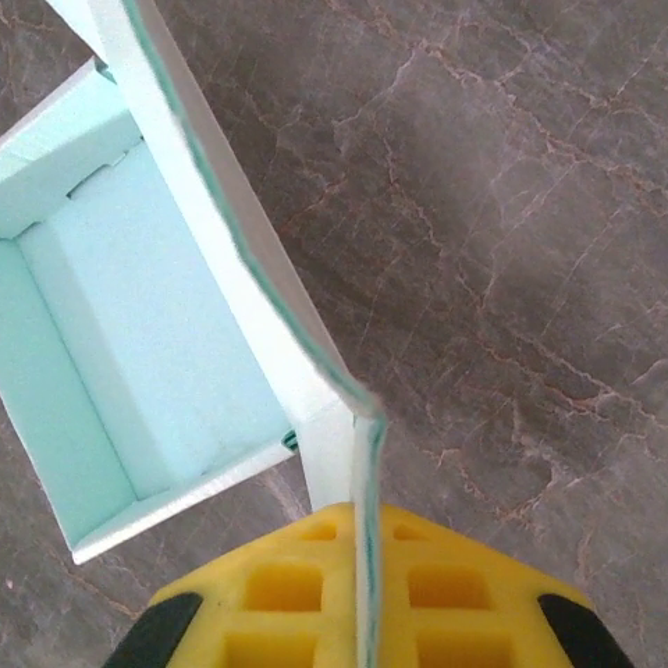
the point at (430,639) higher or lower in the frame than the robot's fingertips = Lower
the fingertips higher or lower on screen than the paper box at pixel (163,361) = Lower
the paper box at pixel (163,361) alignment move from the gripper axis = 8 centimeters left / 4 centimeters down
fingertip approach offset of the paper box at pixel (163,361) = 13 centimeters
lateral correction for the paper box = Left
